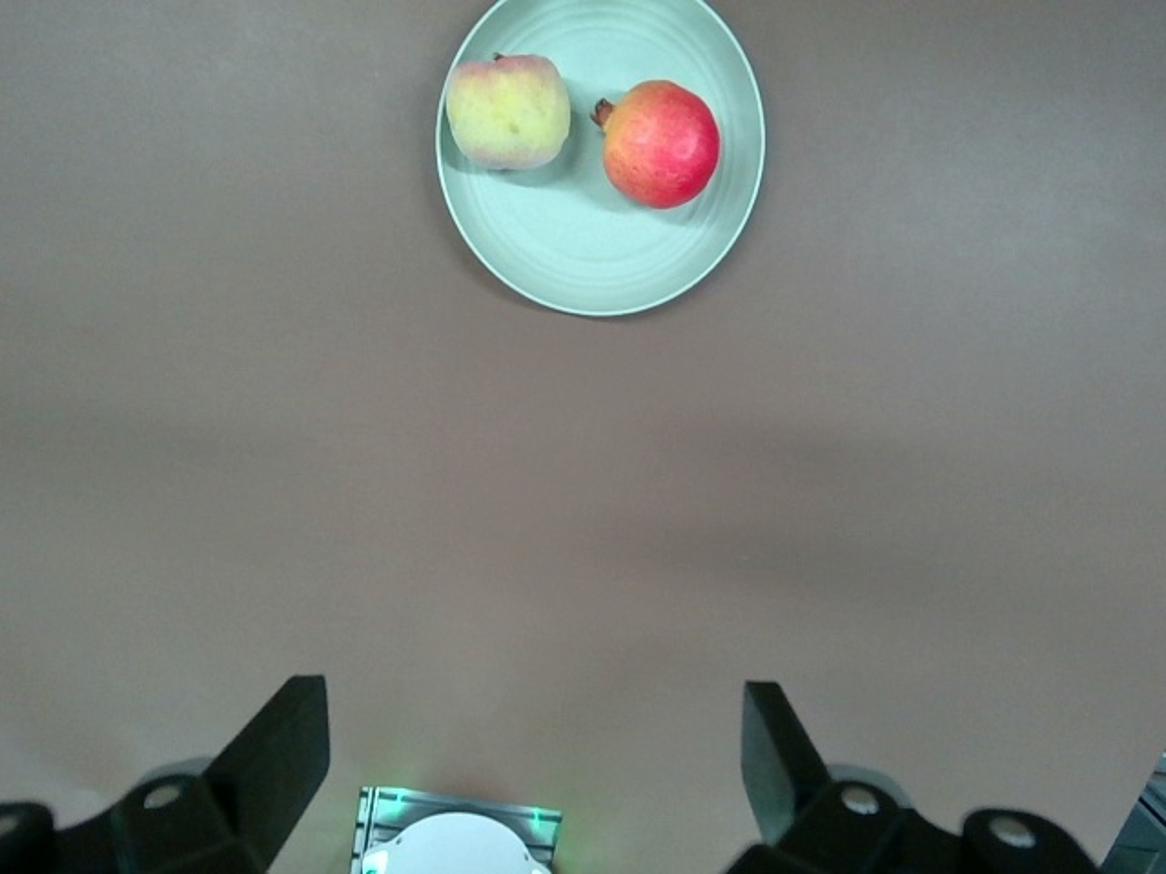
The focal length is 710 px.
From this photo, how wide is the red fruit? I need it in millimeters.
73 millimetres
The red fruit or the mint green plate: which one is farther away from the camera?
the mint green plate
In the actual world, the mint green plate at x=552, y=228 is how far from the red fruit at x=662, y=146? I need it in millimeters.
110 millimetres
